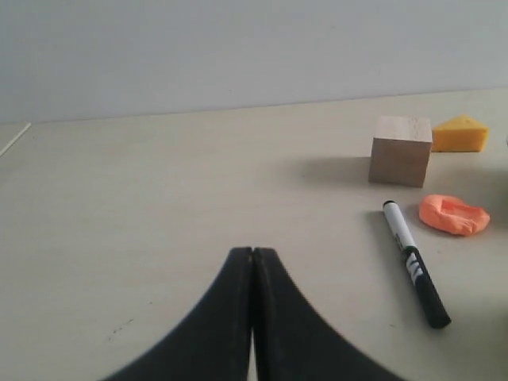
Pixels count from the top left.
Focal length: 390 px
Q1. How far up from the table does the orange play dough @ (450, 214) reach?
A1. 1.7 cm

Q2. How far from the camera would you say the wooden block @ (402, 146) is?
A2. 43.2 cm

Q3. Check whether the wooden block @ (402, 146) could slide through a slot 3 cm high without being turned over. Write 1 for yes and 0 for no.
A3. 0

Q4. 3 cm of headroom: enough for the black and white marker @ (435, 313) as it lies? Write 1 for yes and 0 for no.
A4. 1

